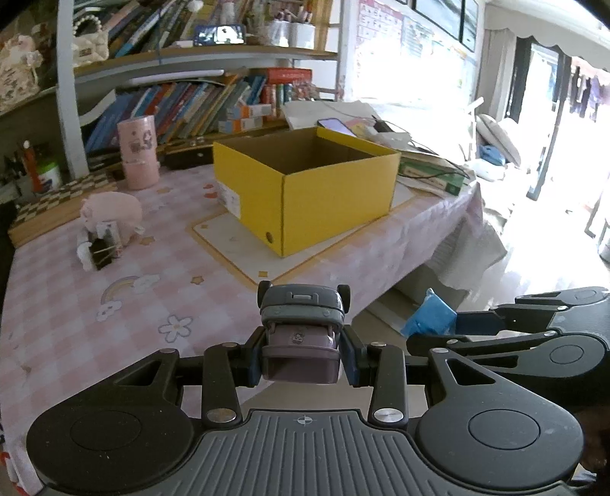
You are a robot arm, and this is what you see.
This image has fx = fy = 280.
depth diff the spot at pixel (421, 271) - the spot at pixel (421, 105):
-72.3 cm
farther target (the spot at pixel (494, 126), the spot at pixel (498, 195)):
the spot at pixel (494, 126)
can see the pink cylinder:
1
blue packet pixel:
(429, 319)
